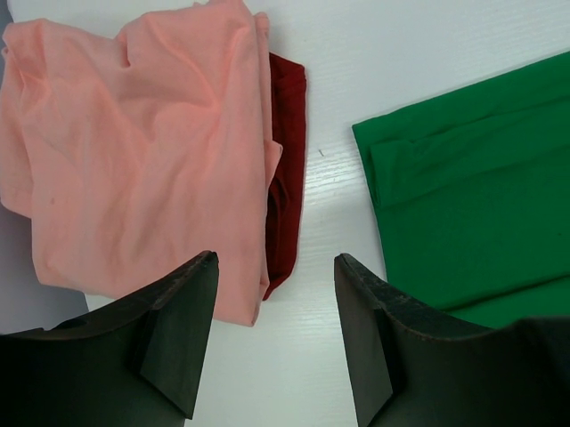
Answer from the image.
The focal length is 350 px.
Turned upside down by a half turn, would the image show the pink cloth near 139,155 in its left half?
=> no
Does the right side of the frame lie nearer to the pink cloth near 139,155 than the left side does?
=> no
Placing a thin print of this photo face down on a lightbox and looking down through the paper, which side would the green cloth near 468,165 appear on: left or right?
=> left
